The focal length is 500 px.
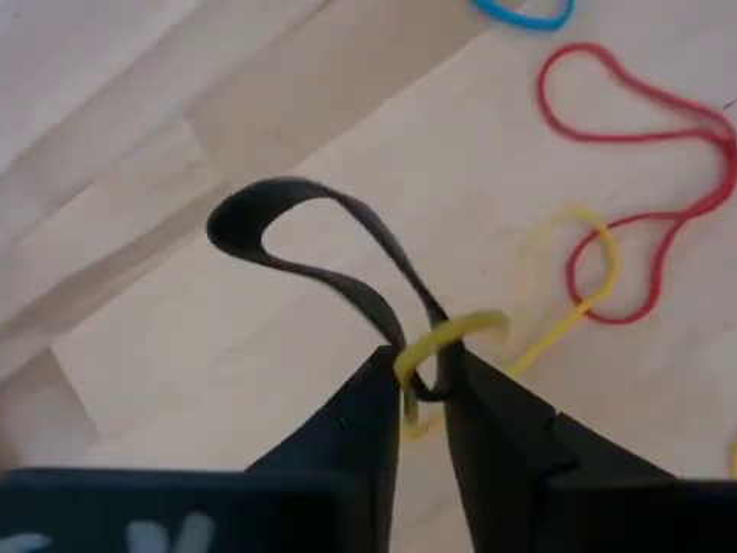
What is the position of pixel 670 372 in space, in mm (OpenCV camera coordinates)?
(108, 34, 178)

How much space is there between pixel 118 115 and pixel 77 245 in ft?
0.187

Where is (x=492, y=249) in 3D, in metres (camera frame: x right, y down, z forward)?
(0.046, -0.010, 0.187)

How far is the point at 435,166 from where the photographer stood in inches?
7.49

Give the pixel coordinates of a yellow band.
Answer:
[539, 329]

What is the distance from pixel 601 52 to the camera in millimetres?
184

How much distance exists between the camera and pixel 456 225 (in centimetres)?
18.9

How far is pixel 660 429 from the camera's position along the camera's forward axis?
17.8 cm

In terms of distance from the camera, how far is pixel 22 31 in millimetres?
213

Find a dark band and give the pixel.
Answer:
[310,248]

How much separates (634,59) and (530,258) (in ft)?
0.269

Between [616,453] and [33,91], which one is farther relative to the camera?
[33,91]

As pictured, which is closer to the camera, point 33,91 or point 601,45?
point 601,45

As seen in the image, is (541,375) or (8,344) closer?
(541,375)

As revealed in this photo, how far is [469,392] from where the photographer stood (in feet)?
0.274

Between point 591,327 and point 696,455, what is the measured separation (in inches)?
2.25

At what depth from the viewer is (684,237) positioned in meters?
0.179

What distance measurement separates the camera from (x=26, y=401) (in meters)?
0.207
